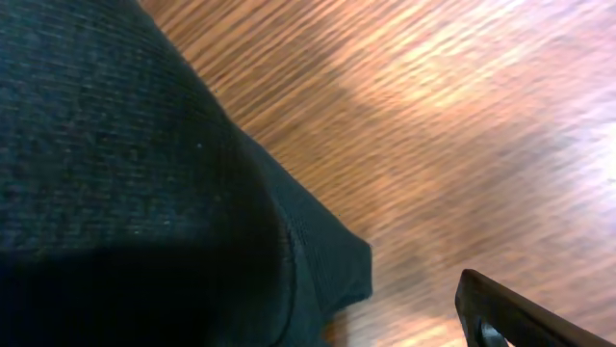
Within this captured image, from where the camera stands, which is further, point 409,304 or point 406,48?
point 409,304

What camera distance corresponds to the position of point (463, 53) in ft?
0.292

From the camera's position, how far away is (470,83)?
91mm

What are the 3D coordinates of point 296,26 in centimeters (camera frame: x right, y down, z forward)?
(-0.3, -4.4, 9.2)

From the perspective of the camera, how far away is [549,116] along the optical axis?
9.1 centimetres

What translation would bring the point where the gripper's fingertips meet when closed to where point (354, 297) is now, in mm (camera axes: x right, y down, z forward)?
(17, 8, 12)

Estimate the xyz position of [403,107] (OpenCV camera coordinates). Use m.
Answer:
(0.029, -0.020, 0.095)

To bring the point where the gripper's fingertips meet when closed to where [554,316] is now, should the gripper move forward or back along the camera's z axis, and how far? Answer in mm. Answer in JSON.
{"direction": "back", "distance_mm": 30}

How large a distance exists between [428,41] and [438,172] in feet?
0.128

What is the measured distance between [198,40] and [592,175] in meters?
0.127

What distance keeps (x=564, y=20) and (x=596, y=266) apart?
77mm

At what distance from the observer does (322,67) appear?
0.311ft

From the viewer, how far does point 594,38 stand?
0.278ft

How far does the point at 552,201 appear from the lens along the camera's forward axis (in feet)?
0.318

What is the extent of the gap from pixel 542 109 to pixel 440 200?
0.039 m

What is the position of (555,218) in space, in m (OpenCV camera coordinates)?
(0.078, 0.014, 0.098)

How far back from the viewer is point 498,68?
89 mm

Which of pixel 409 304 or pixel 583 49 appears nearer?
pixel 583 49

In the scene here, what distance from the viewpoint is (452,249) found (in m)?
0.104

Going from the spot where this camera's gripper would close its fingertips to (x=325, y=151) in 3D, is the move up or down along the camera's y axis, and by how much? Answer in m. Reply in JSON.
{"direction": "up", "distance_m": 0.041}

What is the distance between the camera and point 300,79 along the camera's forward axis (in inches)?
3.77

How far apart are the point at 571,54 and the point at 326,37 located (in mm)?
69

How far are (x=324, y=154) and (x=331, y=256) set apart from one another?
0.032 metres

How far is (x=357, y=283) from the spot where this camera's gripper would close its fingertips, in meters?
0.019
